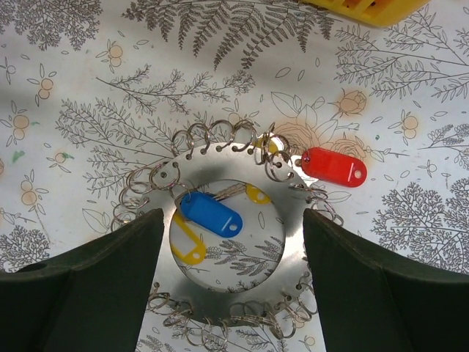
> Would it be a mistake to describe the red key located at (326, 165) as being to the left of the blue key located at (199, 207) in this photo?
Yes
> If the robot finishes with the red key located at (326, 165) and moves on to the blue key located at (199, 207), is its sideways motion in the image to the left or right?
Left
